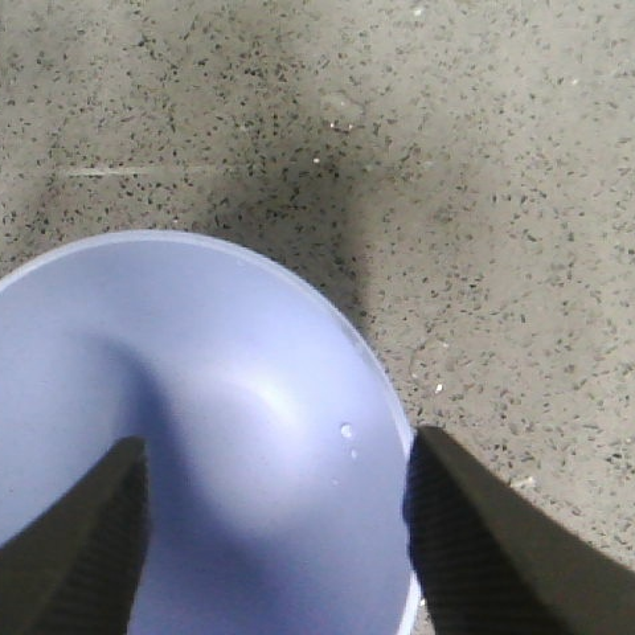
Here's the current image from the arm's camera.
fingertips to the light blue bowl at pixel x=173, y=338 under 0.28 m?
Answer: yes
